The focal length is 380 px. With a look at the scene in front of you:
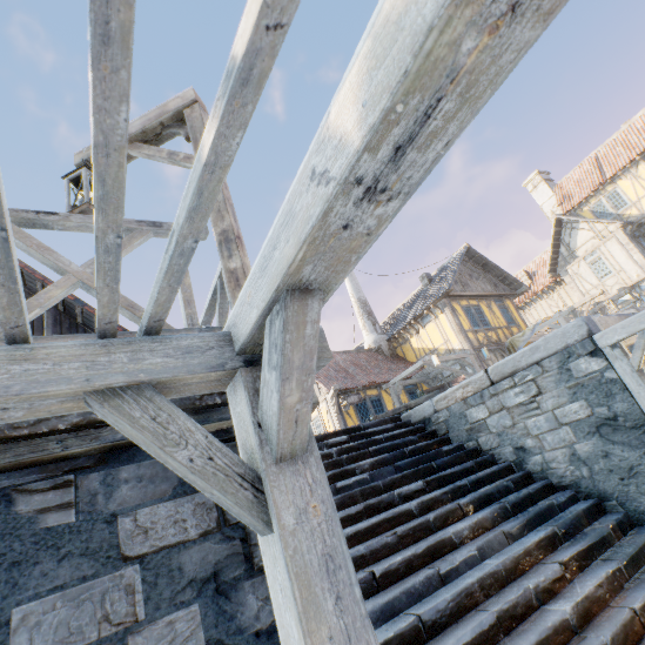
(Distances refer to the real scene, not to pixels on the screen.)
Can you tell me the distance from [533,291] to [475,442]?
24.2 metres

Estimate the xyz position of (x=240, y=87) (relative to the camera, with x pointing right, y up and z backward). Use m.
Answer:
(-0.17, 0.50, -0.81)

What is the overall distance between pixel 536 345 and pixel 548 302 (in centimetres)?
2443

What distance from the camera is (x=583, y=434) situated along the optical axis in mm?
5071

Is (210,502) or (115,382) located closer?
(115,382)

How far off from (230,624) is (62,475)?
3.68 ft

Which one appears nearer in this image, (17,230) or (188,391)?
(188,391)

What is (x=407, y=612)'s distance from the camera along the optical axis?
11.0 ft

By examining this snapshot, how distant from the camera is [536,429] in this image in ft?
18.4

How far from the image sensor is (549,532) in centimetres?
429

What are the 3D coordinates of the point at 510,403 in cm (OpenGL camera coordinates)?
(300, -130, -595)

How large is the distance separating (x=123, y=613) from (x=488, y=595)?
3.38 meters

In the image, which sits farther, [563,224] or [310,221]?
[563,224]

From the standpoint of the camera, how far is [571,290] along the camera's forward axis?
23.7 m

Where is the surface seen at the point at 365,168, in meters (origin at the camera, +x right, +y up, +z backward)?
(0.11, 0.38, -0.94)

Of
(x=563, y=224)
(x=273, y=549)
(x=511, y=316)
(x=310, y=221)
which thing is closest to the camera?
(x=310, y=221)

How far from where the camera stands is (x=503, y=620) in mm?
3228

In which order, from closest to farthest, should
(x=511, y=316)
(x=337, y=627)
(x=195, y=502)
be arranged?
(x=337, y=627) < (x=195, y=502) < (x=511, y=316)

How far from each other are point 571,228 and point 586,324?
908 inches

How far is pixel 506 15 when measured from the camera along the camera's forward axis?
28.0 inches

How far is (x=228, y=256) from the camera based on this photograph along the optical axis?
10.1 ft

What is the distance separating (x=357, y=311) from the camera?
76.8 feet

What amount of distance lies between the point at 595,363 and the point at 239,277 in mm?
4762
